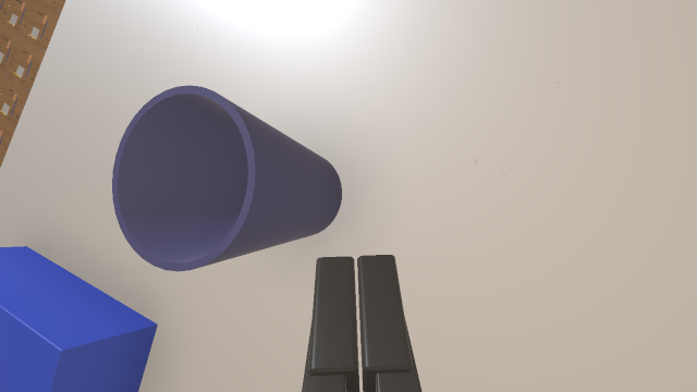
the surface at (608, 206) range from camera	7.2 inches
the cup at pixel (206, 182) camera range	8.1 inches
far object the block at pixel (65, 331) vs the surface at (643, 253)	The block at pixel (65, 331)
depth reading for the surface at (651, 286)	6.9 inches
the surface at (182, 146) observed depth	7.4 inches
